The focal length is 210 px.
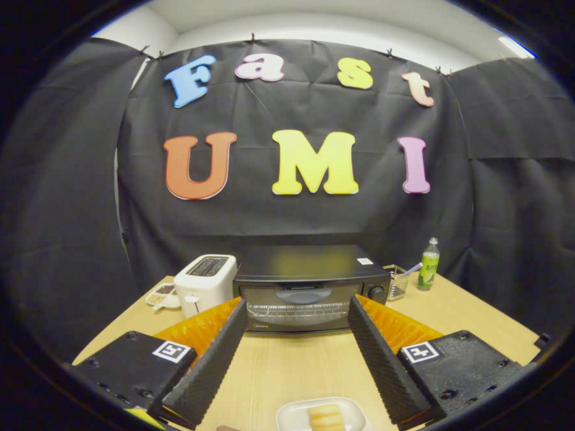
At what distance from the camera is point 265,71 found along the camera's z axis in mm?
786

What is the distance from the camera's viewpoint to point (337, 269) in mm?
418

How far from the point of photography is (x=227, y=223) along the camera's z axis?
2.539 feet

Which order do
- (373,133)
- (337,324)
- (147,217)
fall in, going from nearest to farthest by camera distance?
(337,324) → (147,217) → (373,133)

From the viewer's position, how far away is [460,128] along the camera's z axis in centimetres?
80.1

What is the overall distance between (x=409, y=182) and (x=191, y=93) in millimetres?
1107

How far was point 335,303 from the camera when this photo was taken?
0.385m

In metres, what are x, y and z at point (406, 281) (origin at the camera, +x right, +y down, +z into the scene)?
(0.359, 0.229, 0.541)

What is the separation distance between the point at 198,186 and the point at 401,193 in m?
0.828

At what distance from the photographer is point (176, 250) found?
76.6 cm

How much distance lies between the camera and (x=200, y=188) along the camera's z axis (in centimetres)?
76.9

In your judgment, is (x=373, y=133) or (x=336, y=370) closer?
(x=336, y=370)

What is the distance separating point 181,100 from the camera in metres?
0.757

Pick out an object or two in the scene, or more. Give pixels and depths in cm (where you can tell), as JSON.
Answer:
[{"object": "white rounded rectangular plate", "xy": [291, 422]}, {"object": "light wooden table", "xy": [290, 370], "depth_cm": 29.8}, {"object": "white two-slot pop-up toaster", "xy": [204, 281], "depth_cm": 40.9}, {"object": "white cap", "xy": [434, 240], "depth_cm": 54.6}, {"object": "pale yellow ridged bread roll", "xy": [326, 420]}, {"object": "glass door", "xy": [309, 293]}]

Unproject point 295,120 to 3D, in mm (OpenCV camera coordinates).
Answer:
(29, -465, 816)

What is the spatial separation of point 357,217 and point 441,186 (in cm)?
50.6

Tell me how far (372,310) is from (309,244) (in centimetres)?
67.2

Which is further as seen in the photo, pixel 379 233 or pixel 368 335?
pixel 379 233
